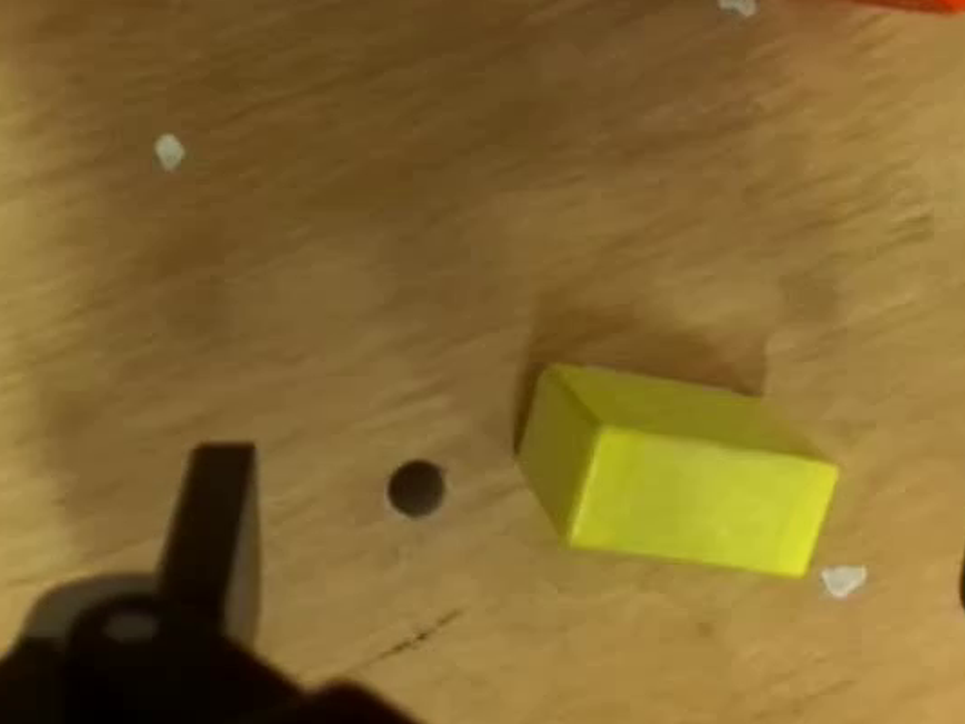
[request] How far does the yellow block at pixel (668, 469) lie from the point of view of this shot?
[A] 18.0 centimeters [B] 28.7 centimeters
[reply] A
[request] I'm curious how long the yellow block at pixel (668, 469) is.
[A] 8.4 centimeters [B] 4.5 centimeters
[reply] B
